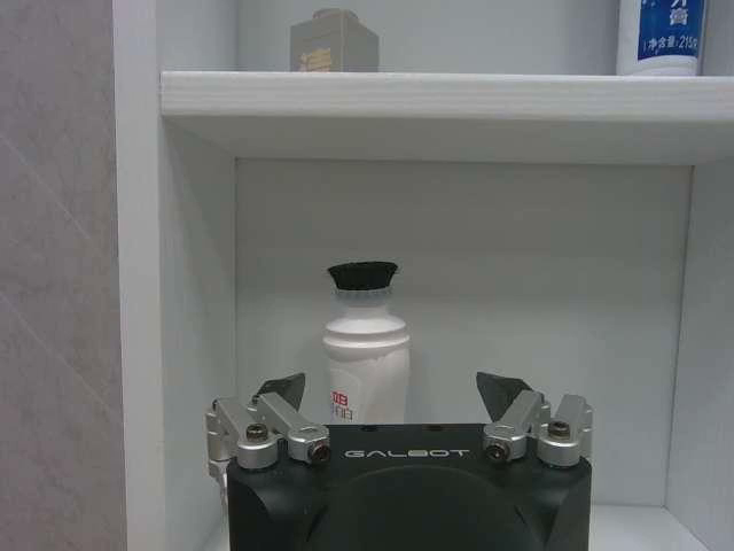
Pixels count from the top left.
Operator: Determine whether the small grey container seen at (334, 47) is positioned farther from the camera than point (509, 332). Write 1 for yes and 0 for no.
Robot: 0
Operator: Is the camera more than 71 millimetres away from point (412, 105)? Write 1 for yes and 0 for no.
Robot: 1
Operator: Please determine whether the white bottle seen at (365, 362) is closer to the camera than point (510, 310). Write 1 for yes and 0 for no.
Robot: 1
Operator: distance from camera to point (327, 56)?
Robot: 0.210 metres
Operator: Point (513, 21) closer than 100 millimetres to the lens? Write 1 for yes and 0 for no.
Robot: 0
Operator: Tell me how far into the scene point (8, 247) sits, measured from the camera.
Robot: 0.292 metres
